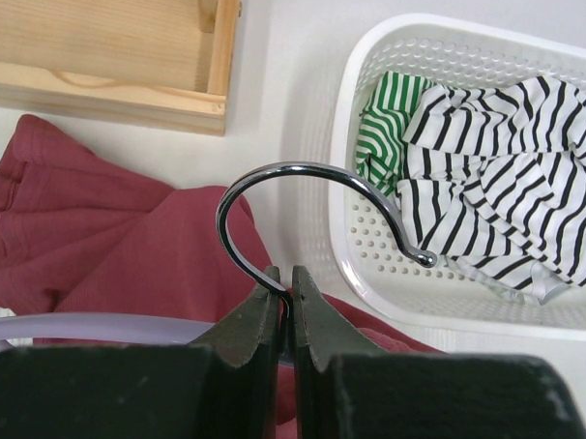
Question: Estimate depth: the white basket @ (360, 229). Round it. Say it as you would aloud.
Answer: thirty-five centimetres

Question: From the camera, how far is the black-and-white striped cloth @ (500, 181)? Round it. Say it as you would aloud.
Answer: thirty-five centimetres

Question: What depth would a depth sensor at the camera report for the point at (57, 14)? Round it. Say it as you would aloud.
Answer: thirty-two centimetres

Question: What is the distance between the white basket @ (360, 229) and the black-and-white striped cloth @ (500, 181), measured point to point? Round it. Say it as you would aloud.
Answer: fourteen centimetres

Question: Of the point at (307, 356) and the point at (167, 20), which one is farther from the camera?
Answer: the point at (167, 20)

